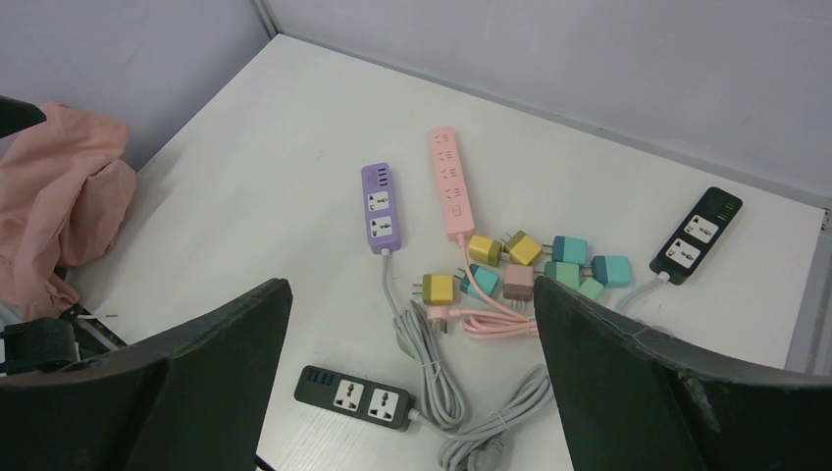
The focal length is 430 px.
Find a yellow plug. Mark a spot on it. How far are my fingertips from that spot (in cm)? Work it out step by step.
Where the fingertips would meet: pixel (409, 284), depth ≈ 15.0 cm
Yellow plug: pixel (438, 284), depth ≈ 61.6 cm
Ahead = object depth - fingertip depth = 61.6 - 15.0 = 46.6 cm
Right of the fingertips ≈ 3.7 cm
Down from the fingertips ≈ 5.1 cm
Straight-line distance = √(ahead² + right² + down²) = √(46.6² + 3.7² + 5.1²) = 47.0 cm
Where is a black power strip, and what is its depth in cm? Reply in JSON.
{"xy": [701, 230], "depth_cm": 58.9}
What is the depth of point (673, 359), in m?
0.076
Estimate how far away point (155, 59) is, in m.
0.836
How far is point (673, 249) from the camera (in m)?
0.582
